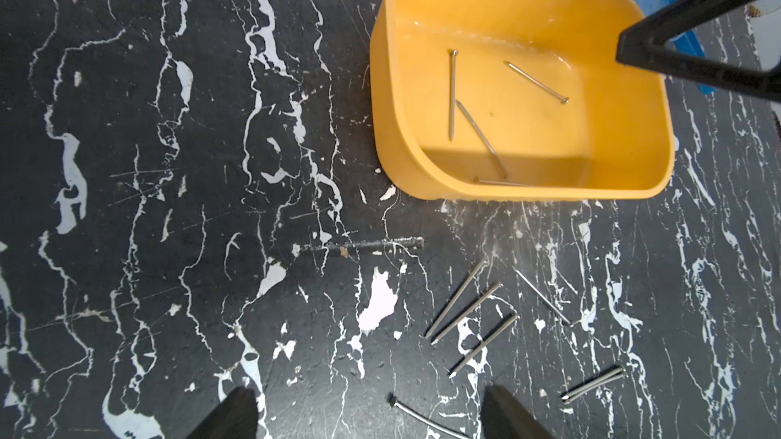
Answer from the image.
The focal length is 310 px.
Measured against the claw, the bent nail @ [428, 422] lies right.
The gripper's remaining advance to be level with the bent nail @ [428, 422] is 70 millimeters.
In the tool frame, the up-or-down offset from the tool line to the bent nail @ [428, 422] is 117 millimeters down.
